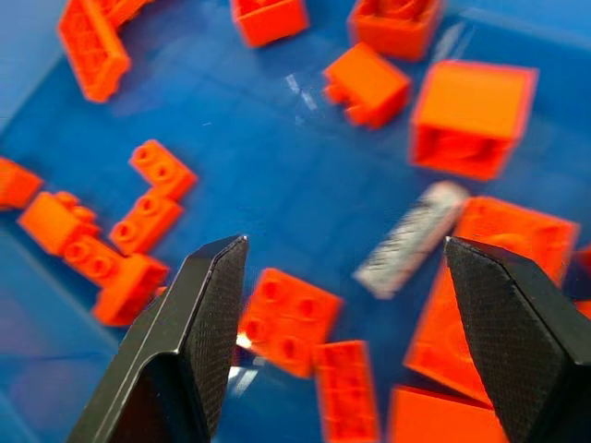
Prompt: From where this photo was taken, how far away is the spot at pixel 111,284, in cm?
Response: Looks like 16.0 cm.

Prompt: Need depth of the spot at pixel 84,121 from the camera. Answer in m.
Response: Its depth is about 0.210 m.

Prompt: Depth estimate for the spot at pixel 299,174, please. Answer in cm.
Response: The spot at pixel 299,174 sits about 16.6 cm away.

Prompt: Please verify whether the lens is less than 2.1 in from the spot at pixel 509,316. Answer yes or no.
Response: no

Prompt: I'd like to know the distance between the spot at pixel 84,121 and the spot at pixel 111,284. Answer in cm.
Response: The distance is about 10.8 cm.

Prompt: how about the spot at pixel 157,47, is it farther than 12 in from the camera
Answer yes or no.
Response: no

